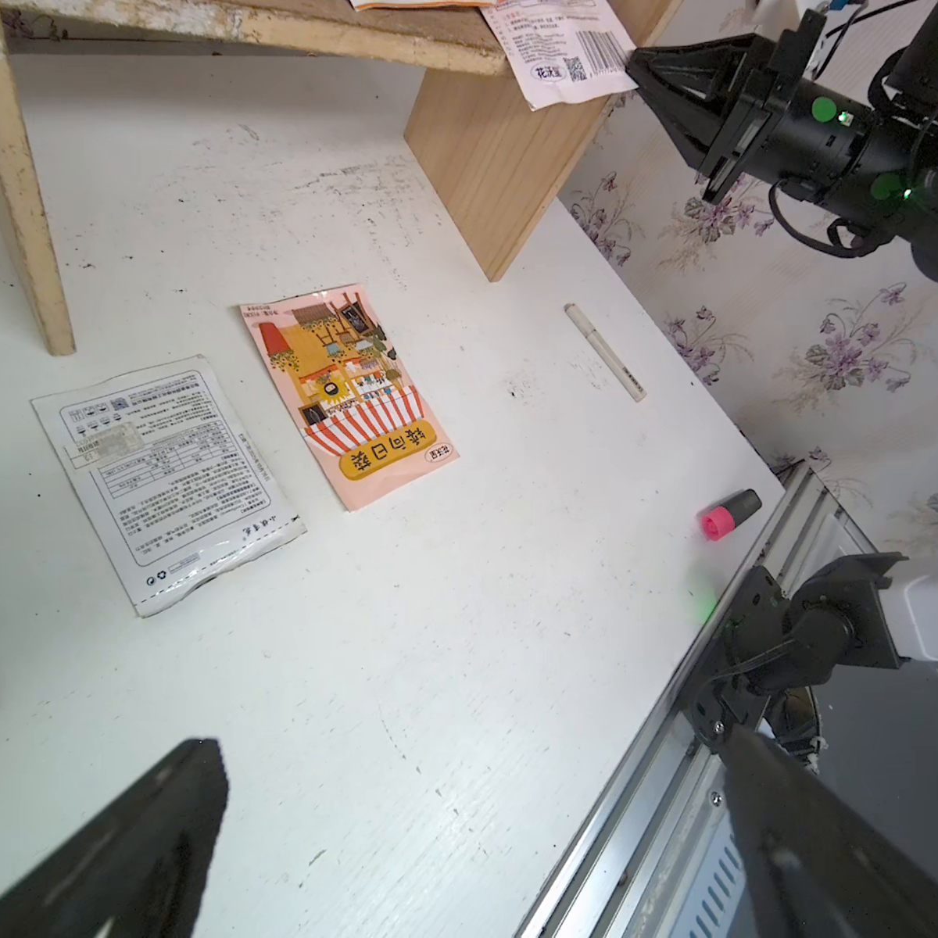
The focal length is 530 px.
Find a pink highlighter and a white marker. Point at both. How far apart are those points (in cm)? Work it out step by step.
Pink highlighter: at (717, 522), depth ≈ 55.2 cm
White marker: at (577, 317), depth ≈ 60.4 cm
Gap in the image plane ≈ 25.5 cm
Depth gap = 60.4 - 55.2 = 5.2 cm
Straight-line distance = √(gap in the image plane² + depth gap²) = √(25.5² + 5.2²) = 26.0 cm
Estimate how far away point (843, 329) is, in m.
0.633
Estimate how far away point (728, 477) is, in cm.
61.8
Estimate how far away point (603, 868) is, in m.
0.364
